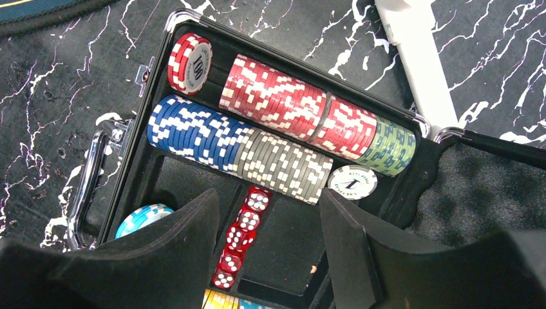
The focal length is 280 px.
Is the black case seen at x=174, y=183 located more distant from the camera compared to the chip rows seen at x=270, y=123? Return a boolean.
true

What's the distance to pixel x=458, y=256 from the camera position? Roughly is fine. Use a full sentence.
The distance between the lens and pixel x=458, y=256 is 0.04 metres.

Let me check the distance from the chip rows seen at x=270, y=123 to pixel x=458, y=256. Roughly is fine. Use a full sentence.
The chip rows seen at x=270, y=123 and pixel x=458, y=256 are 0.16 metres apart.

